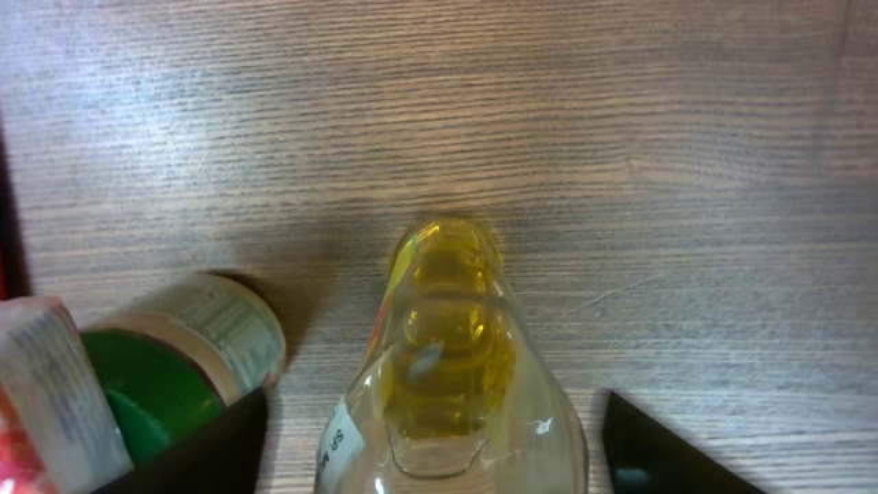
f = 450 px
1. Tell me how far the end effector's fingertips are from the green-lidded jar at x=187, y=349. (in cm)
about 8.8cm
